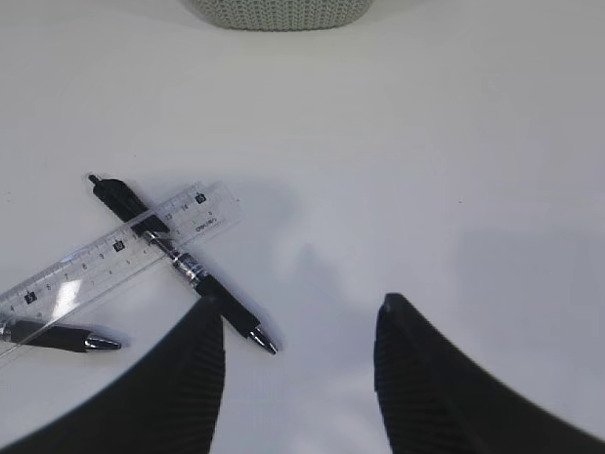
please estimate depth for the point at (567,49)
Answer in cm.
31.3 cm

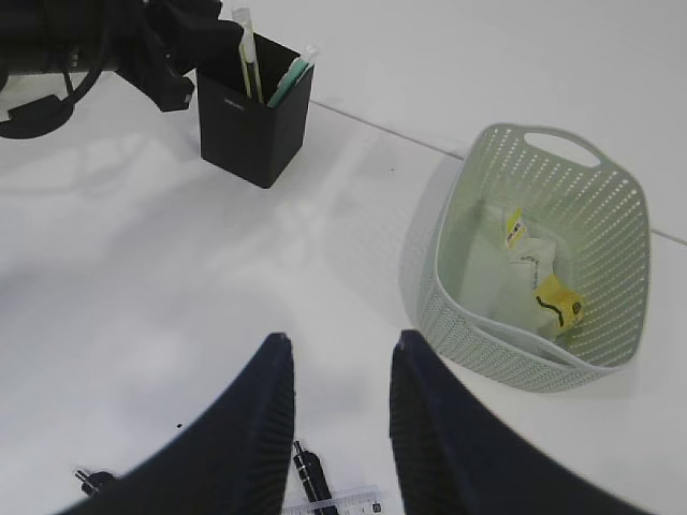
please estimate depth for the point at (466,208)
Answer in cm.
51.2 cm

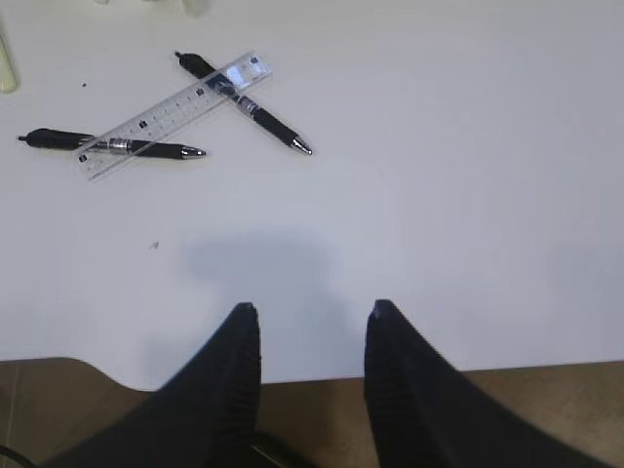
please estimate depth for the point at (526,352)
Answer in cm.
29.7 cm

